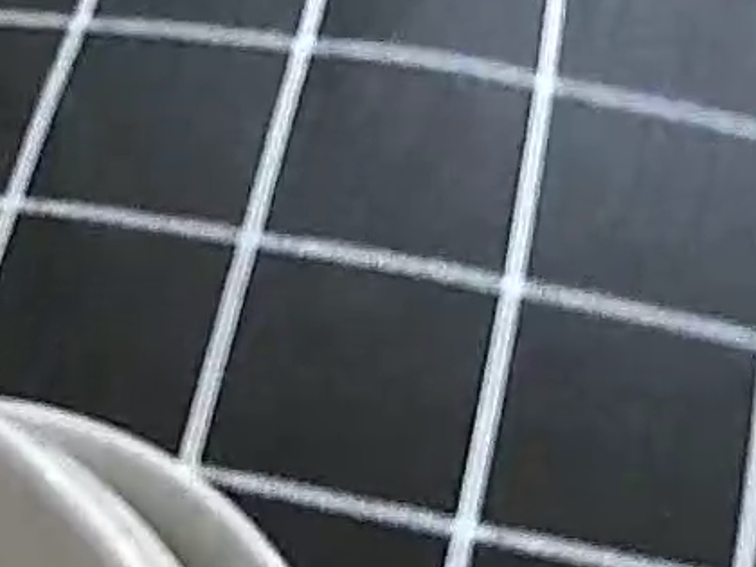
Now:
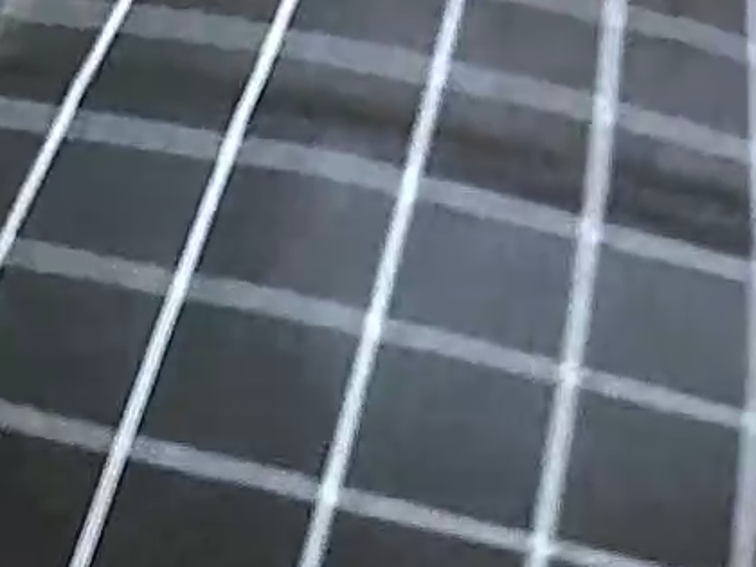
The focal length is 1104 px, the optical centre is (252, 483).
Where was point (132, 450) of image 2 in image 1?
[261, 249]
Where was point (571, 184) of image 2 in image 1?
out of view
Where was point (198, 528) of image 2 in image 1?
[351, 340]
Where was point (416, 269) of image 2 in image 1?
[585, 16]
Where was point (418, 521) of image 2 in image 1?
[621, 314]
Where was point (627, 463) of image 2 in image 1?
out of view
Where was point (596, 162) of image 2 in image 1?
out of view
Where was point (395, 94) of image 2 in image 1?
out of view
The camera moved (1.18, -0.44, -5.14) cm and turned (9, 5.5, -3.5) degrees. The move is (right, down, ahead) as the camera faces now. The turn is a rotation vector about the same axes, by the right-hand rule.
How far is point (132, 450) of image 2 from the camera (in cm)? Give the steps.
In image 1: (261, 249)
Lens distortion: small
With the camera's turn undone = (261, 249) rotated by (-9, -5.5, 3.5) degrees = (164, 423)
Disparity in x = 164 − 132 = 32 px
Pixels from centre = 164 − 252 = -88 px
Depth = (focal length × move right − pixels from centre × move ahead) ÷ disparity = (1104 × 1.18 − (-88) × (-5.14)) ÷ 32 = (1302.72 − 452.32) ÷ 32 = 850.4 ÷ 32 = 26.6 cm
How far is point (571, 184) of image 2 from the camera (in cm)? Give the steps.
In image 1: out of view, so can't triangulate
Depth ≈ 29.7 cm
